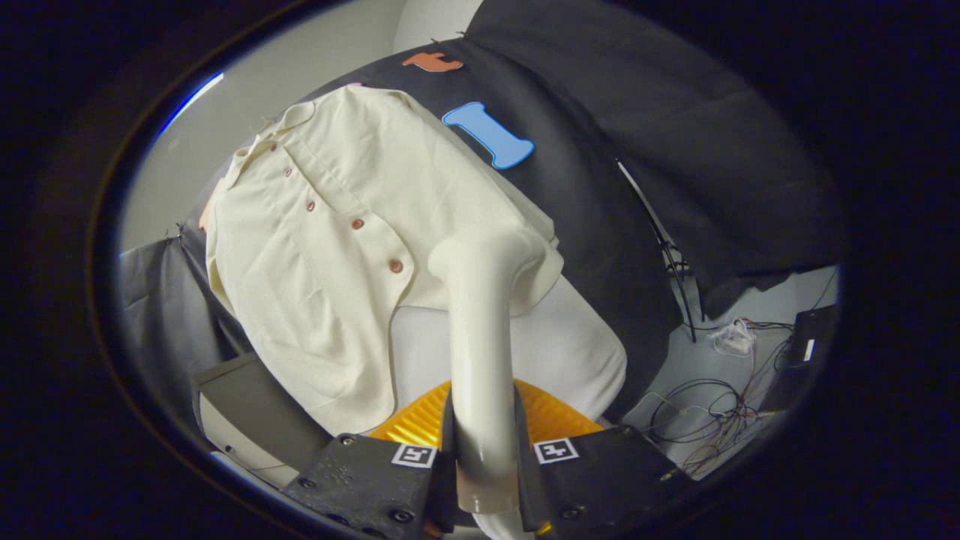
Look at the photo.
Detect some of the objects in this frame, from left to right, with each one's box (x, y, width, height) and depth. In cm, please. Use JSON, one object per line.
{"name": "white ironing pad", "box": [390, 276, 236, 143], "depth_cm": 23.7}
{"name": "blue bone-shaped object", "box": [442, 102, 92, 68], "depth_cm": 60.3}

